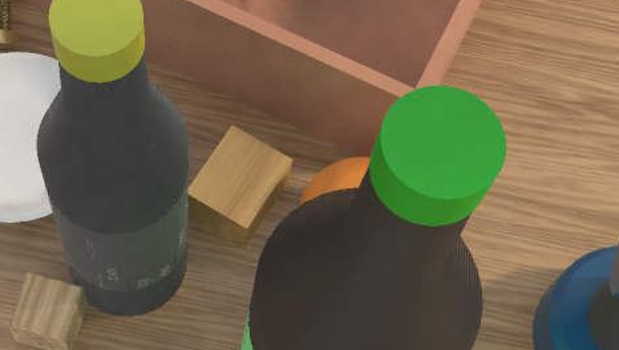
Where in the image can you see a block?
[238,186]

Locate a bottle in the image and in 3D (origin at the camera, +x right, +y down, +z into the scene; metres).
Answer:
(367,297), at (0.017, 0.036, 0.328)

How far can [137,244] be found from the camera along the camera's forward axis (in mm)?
466

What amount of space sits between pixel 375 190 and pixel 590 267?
0.298 metres

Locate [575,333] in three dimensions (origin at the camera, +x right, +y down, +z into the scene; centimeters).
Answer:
(12.4, 7.5, 53.9)

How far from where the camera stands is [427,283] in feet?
1.068

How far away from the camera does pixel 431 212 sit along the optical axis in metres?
0.274

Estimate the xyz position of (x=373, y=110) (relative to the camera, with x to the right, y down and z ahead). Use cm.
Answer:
(3.1, -3.1, 55.6)

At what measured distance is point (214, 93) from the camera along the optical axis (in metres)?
0.611

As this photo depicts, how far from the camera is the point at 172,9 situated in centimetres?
56.0

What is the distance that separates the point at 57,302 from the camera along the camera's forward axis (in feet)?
1.722

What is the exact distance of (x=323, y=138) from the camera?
60.4 cm

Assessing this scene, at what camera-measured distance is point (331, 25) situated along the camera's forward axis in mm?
632
